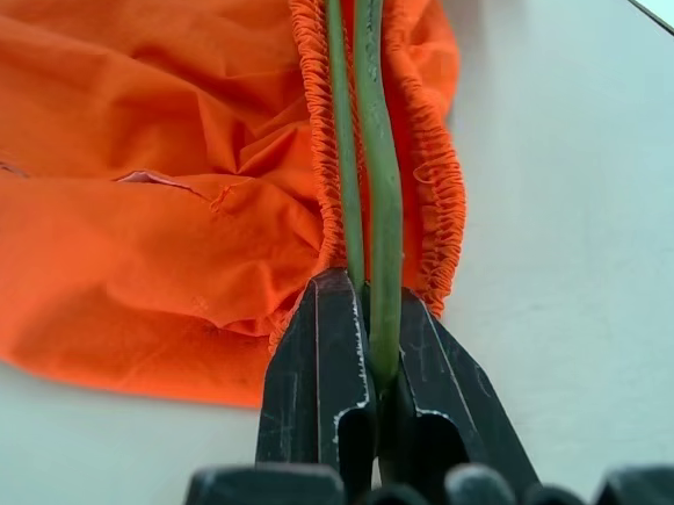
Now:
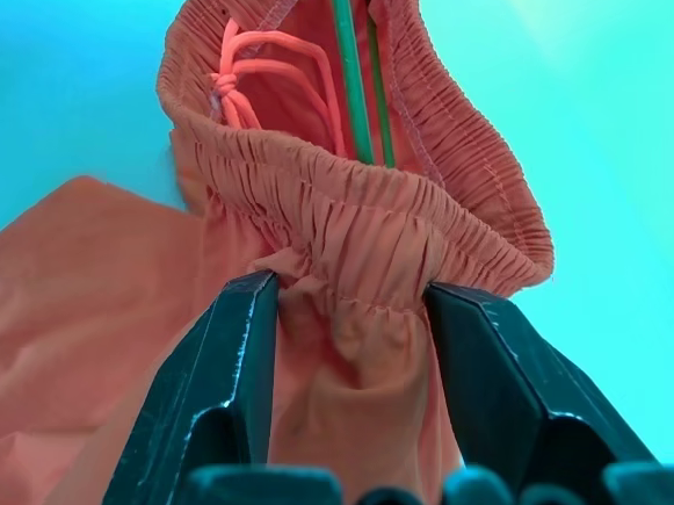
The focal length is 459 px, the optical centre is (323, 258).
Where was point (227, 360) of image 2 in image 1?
on the gripper
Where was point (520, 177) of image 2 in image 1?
moved
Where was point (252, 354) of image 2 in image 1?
on the gripper
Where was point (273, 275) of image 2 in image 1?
on the gripper
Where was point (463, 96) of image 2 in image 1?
moved
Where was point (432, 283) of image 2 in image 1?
moved
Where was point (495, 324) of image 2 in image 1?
on the gripper
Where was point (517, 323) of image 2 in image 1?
on the gripper
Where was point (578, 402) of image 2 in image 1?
on the gripper
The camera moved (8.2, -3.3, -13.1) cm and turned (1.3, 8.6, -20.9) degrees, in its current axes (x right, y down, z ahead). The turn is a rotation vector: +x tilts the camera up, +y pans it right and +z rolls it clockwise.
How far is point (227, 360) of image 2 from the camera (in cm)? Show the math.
Same point in image 1: it moves with the camera, so can't triangulate
Estimated depth ≈ 6.5 cm
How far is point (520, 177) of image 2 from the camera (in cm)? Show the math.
Same point in image 1: it moved, so can't triangulate
Estimated depth ≈ 13.1 cm
